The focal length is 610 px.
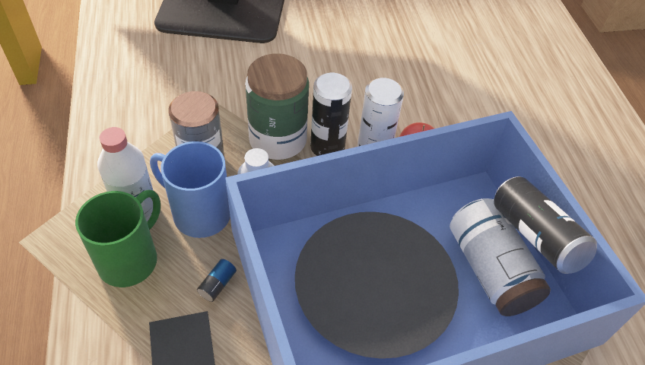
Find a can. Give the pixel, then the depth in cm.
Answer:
[330,113], 83.9 cm

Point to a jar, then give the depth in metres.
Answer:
[499, 258], 0.746 metres

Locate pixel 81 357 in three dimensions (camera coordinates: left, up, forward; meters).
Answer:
(0.284, -0.206, 0.719)

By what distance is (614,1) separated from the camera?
2079 mm

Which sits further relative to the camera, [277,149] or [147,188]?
[277,149]

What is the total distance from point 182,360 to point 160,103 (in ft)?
1.43

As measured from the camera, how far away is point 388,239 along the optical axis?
82.7 cm

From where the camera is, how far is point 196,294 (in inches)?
30.49

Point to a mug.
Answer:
(195, 172)

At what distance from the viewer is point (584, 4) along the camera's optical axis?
2.25 metres

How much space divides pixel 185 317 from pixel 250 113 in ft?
0.96

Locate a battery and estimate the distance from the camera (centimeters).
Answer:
(217, 280), 76.1 centimeters

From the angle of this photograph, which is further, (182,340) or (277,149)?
(277,149)

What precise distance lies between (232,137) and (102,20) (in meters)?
0.37

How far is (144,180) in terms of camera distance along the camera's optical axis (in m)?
0.78

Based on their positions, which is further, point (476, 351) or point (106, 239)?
point (106, 239)

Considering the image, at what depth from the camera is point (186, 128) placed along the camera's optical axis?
793 millimetres

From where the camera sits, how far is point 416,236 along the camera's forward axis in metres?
0.82

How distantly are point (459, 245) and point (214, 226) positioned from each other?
1.076 feet

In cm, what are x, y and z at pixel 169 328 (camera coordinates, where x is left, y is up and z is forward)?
(18.5, -17.7, 74.0)

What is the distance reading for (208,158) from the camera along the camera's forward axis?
0.81 m
